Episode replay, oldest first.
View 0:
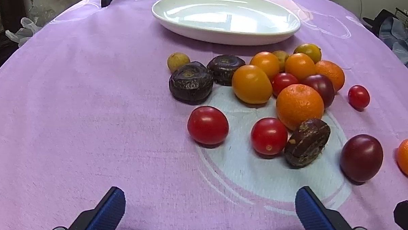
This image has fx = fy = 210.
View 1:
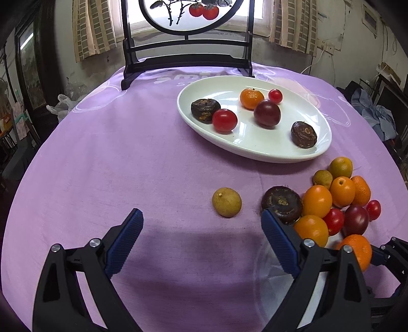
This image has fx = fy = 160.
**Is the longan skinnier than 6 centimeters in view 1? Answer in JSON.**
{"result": true}

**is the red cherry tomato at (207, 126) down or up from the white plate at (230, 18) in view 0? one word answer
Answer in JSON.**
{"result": "down"}

